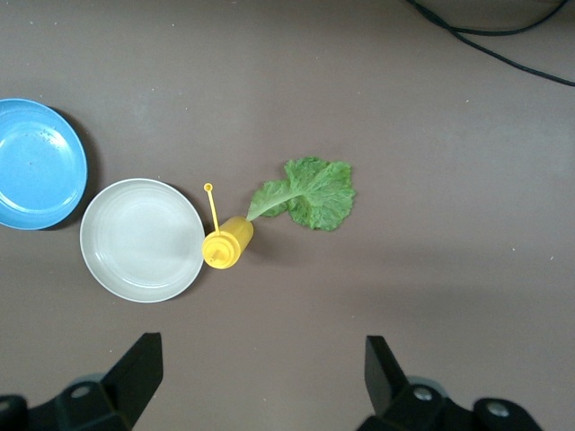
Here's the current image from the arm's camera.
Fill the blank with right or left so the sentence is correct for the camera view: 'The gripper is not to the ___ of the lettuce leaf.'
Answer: right
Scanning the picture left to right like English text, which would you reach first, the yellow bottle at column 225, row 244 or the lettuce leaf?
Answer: the yellow bottle
